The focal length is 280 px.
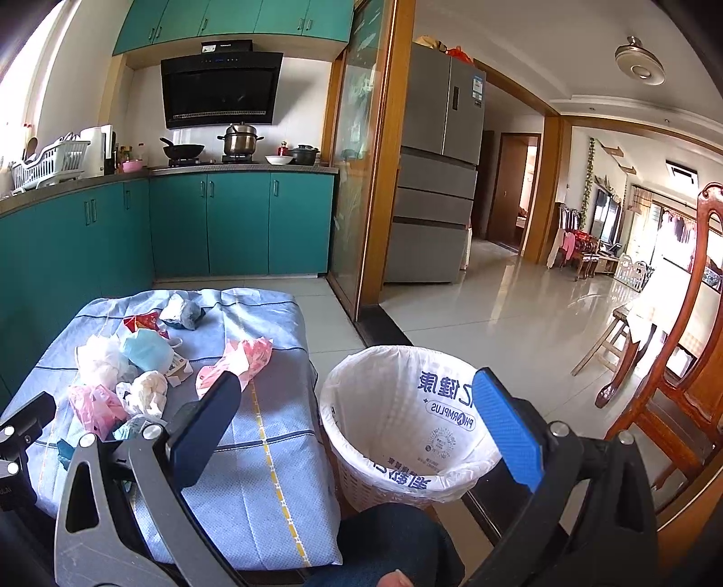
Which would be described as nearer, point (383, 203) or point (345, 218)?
point (383, 203)

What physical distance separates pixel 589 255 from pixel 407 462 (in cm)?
449.9

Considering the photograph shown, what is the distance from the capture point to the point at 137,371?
0.916ft

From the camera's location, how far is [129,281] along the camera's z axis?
1.20m

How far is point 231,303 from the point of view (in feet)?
1.78

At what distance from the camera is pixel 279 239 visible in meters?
1.84

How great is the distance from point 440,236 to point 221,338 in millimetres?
1889

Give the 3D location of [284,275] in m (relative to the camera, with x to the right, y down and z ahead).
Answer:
(-0.524, -0.130, 1.963)

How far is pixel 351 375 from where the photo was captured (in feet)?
1.46

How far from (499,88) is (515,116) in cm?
106.6

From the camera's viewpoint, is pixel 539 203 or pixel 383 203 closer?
pixel 383 203

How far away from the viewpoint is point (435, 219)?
195.9 cm

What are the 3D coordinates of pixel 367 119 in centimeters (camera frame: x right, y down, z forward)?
(5.4, -94.6, 130.0)

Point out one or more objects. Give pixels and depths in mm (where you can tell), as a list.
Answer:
- lined bin (406, 420): 518 mm
- wooden chair (690, 412)
- fridge (433, 180): 1826 mm

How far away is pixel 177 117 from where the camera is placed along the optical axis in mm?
1522

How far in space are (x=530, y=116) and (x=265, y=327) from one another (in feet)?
16.57

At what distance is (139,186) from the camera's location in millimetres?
1215

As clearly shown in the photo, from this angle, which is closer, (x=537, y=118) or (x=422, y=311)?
(x=422, y=311)
